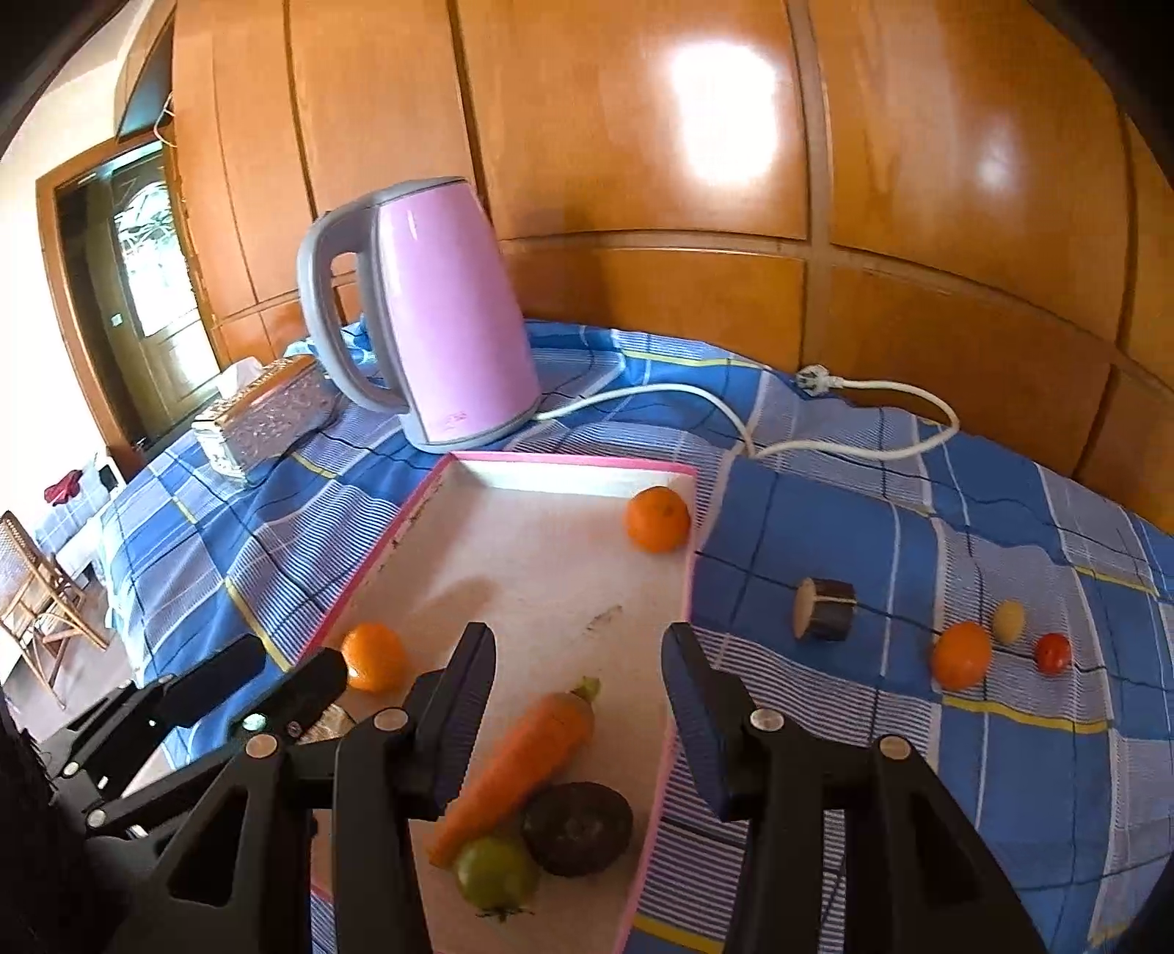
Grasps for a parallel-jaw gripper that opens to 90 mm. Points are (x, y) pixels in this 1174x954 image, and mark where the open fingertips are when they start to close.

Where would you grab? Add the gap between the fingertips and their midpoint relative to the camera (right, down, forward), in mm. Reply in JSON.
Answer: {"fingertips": [[774, 624], [861, 614]], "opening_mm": 55, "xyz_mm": [135, 60, 220]}

